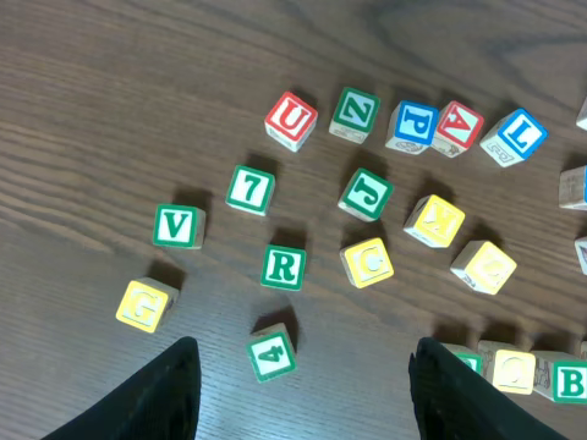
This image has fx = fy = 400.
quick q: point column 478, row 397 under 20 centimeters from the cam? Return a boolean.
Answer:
True
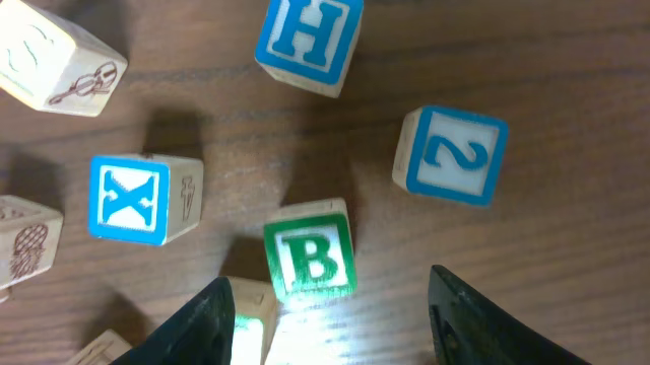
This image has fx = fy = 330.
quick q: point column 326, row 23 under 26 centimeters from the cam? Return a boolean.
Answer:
True
